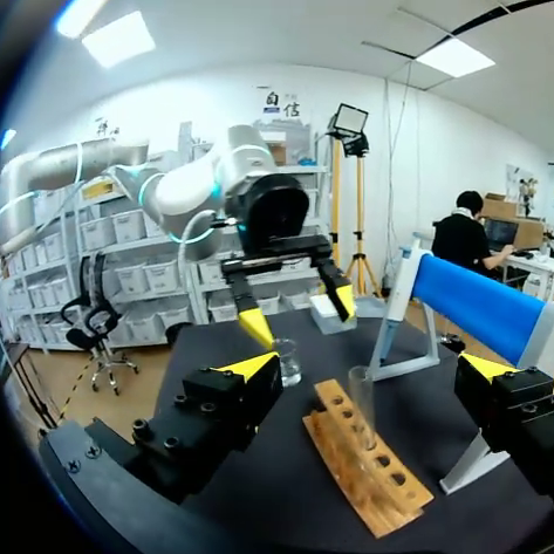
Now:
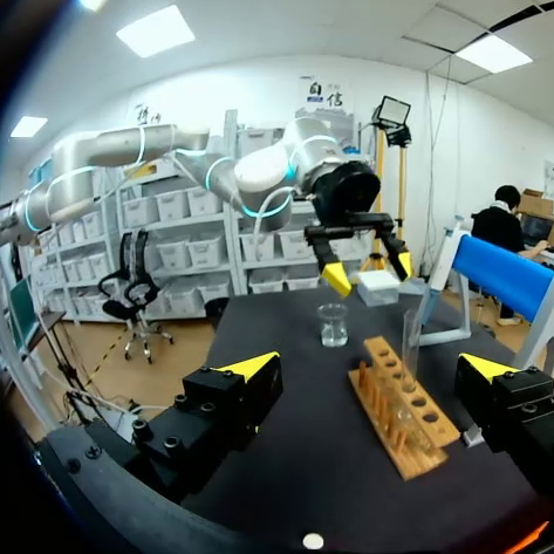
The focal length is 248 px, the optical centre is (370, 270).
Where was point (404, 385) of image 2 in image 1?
[362, 441]
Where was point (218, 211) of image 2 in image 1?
hidden
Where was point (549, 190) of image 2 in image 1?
[512, 193]
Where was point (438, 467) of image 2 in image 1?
[414, 521]
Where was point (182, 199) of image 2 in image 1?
[137, 219]
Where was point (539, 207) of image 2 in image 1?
[502, 211]
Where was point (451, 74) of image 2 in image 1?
[411, 80]
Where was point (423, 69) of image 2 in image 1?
[382, 76]
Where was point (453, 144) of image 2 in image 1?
[413, 152]
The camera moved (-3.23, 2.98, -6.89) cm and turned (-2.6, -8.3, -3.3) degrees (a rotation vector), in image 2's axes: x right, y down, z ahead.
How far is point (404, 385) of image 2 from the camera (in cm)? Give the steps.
Match in image 1: (362, 441)
Lens distortion: too large to triangulate
Depth: about 31.7 cm
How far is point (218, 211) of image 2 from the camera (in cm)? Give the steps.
Match in image 1: hidden, so can't triangulate
Depth: about 165.7 cm
